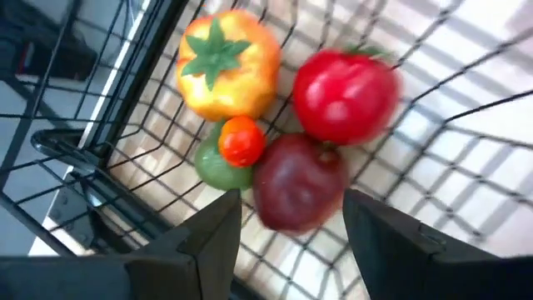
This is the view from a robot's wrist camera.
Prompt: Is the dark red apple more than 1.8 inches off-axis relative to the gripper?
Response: no

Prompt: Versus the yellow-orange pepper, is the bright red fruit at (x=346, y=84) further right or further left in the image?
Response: right

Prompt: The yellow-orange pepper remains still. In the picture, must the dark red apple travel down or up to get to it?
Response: up

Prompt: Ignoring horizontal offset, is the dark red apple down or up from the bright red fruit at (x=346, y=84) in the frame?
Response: down

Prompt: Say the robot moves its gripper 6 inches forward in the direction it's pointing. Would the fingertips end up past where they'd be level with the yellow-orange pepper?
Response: yes

